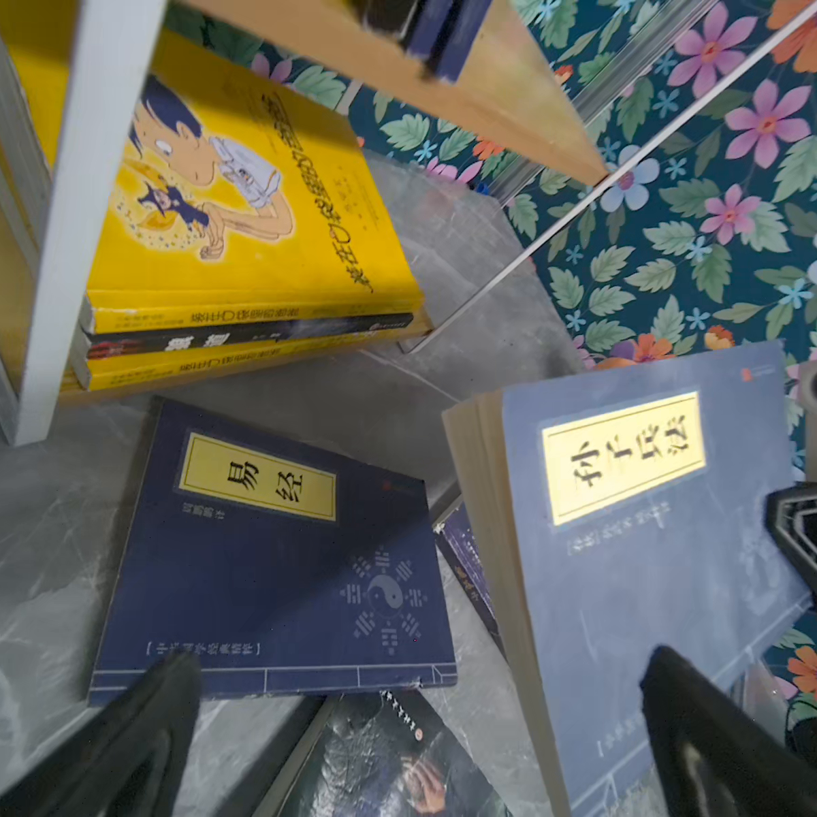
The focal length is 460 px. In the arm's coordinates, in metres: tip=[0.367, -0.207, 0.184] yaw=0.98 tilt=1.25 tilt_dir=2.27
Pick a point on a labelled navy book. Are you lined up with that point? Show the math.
Labelled navy book: at (621, 469)
Spot straight below the gripper: (163, 748)
Error right in the picture ≈ 0.080 m
Error up in the picture ≈ 0.069 m
Picture right, in the arm's axes = (cos(yaw), sin(yaw)) = (cos(0.98), sin(0.98)) = (0.557, 0.830)
Picture up, in the arm's axes = (-sin(yaw), cos(yaw)) = (-0.830, 0.557)
Move = error right × picture right + error up × picture up = 0.080 × (0.557, 0.830) + 0.069 × (-0.830, 0.557) = (-0.013, 0.105) m
Target = tip + move = (0.367, -0.207) + (-0.013, 0.105) = (0.354, -0.102) m
Distance to move = √((-0.013)² + 0.105²) = 0.106 m
Lined up (within 0.02 m)? 0.106 ≥ 0.02, so no
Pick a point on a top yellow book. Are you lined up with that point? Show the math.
Top yellow book: at (249, 231)
Spot straight below the gripper: (163, 748)
Error right in the picture ≈ -0.052 m (as if seen from straight overhead; perspective puts the point's pixel right of the landing spot)
Error up in the picture ≈ 0.200 m
Picture right, in the arm's axes = (cos(yaw), sin(yaw)) = (cos(0.98), sin(0.98)) = (0.557, 0.830)
Picture up, in the arm's axes = (-sin(yaw), cos(yaw)) = (-0.830, 0.557)
Move = error right × picture right + error up × picture up = -0.052 × (0.557, 0.830) + 0.200 × (-0.830, 0.557) = (-0.195, 0.068) m
Target = tip + move = (0.367, -0.207) + (-0.195, 0.068) = (0.172, -0.139) m
Distance to move = √((-0.195)² + 0.068²) = 0.207 m
Lined up (within 0.02 m)? 0.207 ≥ 0.02, so no
